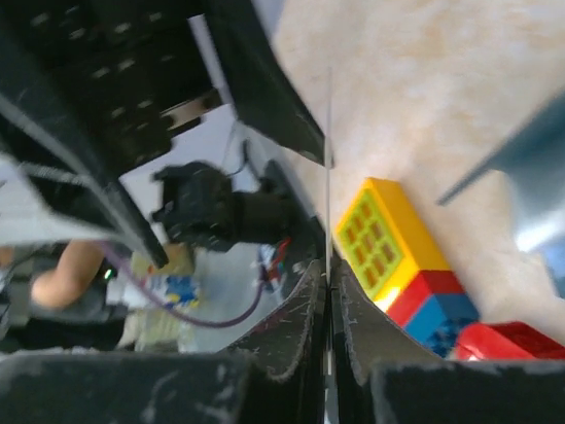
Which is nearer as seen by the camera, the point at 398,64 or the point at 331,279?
the point at 331,279

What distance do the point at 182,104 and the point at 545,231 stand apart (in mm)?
191

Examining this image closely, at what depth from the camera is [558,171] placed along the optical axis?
212mm

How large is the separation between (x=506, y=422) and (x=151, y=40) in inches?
7.94

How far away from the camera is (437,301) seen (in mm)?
269

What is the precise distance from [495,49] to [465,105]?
0.04m

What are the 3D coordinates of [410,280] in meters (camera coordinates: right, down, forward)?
(0.086, 0.046, 0.291)

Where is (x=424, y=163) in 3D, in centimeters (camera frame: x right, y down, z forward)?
(11.1, -3.8, 33.4)

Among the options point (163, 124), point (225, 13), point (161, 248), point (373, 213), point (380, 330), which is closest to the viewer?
point (380, 330)

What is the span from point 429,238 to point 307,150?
181 millimetres

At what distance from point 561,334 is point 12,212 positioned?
0.46 meters

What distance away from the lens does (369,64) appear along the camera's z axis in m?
0.42

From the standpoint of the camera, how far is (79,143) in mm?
148

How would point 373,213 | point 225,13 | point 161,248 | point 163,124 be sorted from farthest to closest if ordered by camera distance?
point 373,213 → point 163,124 → point 225,13 → point 161,248

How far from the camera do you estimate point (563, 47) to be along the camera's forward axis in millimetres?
231

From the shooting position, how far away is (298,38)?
1.917 feet

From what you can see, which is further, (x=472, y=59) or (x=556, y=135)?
(x=472, y=59)

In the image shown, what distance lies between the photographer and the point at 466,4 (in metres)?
0.30

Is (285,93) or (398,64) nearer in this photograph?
(285,93)

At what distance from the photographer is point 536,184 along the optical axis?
0.727 ft

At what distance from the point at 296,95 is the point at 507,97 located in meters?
0.17

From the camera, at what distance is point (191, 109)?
0.22 m

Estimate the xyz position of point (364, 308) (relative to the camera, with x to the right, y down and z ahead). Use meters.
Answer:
(0.019, 0.022, 0.098)
